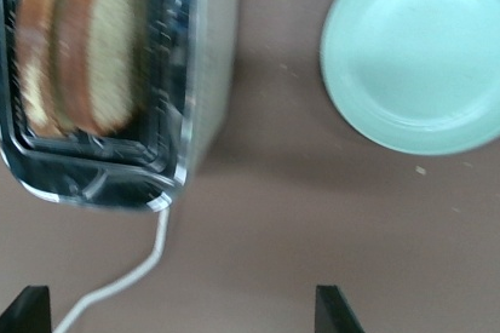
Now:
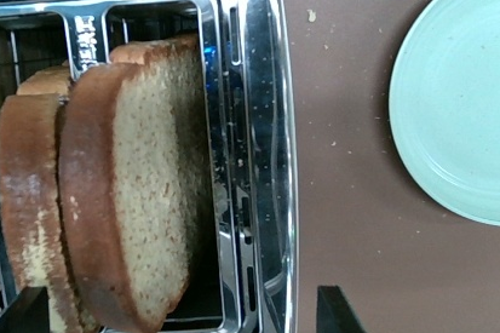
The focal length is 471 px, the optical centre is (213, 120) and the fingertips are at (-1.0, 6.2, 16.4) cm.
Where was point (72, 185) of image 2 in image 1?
[65, 36]
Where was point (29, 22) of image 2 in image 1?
out of view
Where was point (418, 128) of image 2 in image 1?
[347, 65]
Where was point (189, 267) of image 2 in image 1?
[130, 111]
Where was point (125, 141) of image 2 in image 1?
[97, 18]
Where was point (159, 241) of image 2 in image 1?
[110, 83]
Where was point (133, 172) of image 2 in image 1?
[101, 37]
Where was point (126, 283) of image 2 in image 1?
[87, 98]
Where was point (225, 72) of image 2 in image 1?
out of view
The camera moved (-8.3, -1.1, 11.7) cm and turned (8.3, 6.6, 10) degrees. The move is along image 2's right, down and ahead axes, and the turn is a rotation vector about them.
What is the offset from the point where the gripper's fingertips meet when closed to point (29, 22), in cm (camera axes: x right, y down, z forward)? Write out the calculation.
Match in image 1: out of view, so can't triangulate
Estimated depth ≈ 19.4 cm
Right of the camera = (x - centre x) · depth / focal length = (29 - 213) · 19.4 / 471 = -7.6 cm
Down from the camera = (y - centre y) · depth / focal length = (22 - 120) · 19.4 / 471 = -4.0 cm
Offset = (right, down, depth) - fingertips = (-7.6, -4.0, 19.4) - (-1.0, 6.2, 16.4) = (-6.6, -10.2, 3.0) cm
Is that point where the fingertips would close? no
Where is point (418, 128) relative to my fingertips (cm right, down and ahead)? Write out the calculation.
Match in image 1: (347, 65)
Lens distortion: small
Corrected for the turn = (347, 65) rotated by (-8.3, -6.6, -10) degrees = (284, 117)
Parallax in x = 284 - 418 = -134 px
Pixels from centre = 284 - 213 = 71 px
Depth = (focal length · move right - pixels from centre · move ahead) / parallax = (471 · (-8.3) - 71 · 11.7) / (-134) = (-3909.3 - 830.7) / (-134) = -4740 / (-134) = 35.4 cm
Right of the camera = (x - centre x) · depth / focal length = (418 - 213) · 35.4 / 471 = 15.4 cm
Down from the camera = (y - centre y) · depth / focal length = (128 - 120) · 35.4 / 471 = 0.6 cm
Offset = (right, down, depth) - fingertips = (15.4, 0.6, 35.4) - (-1.0, 6.2, 16.4) = (16.4, -5.6, 19.0) cm
Is that point where the fingertips would close? no
